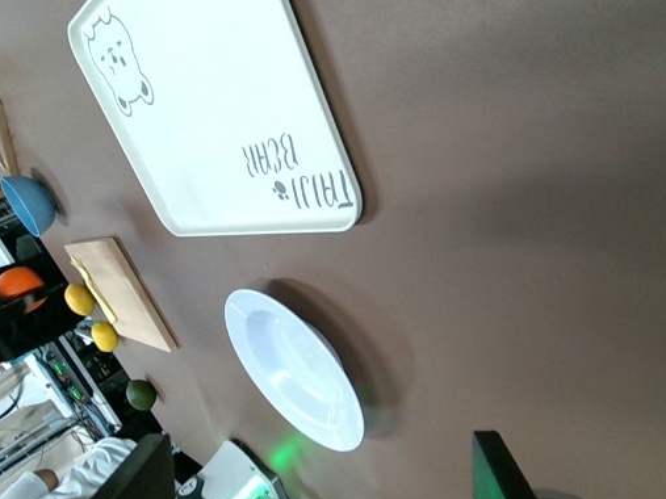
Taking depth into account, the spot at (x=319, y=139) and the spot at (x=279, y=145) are 5.3 centimeters apart.
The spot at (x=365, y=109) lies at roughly 34.8 centimeters from the camera.
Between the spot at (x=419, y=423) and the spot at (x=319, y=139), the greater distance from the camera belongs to the spot at (x=419, y=423).
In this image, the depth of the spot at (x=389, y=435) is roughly 55.6 centimeters.
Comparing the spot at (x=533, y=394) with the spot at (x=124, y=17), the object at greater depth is the spot at (x=124, y=17).
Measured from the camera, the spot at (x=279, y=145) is 43.1 centimeters away.
